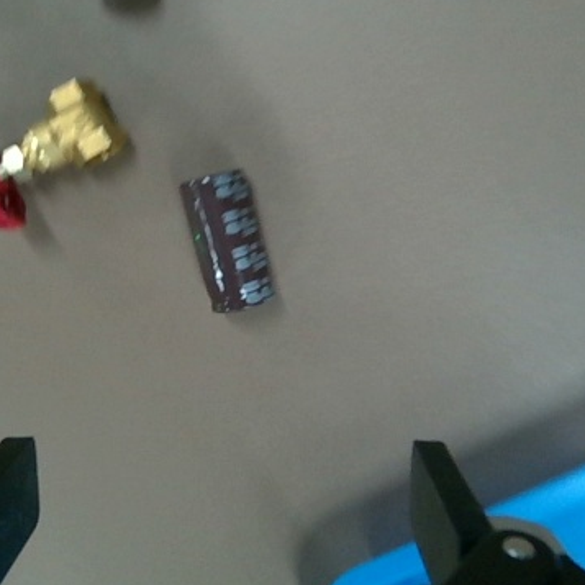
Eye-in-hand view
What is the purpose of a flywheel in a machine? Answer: A flywheel stores rotational energy and helps to keep the speed of a machine steady.
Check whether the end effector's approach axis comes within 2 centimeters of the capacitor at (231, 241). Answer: no
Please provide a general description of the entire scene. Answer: The photo shows a plain grey surface viewed from above, with a dark cylindrical capacitor lying near the upper middle and a gold-coloured metal fitting with a red part at the left edge. Black gripper fingers are visible at the lower left and lower right, and part of a bright blue object appears in the lower right corner.
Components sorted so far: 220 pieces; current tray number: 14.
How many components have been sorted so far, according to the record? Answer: 220 pieces.
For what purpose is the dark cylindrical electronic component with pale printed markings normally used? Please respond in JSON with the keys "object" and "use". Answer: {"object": "capacitor", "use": "storing and releasing electrical charge in a circuit"}
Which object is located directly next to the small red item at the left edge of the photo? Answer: A gold-coloured metal fitting is next to the small red item.
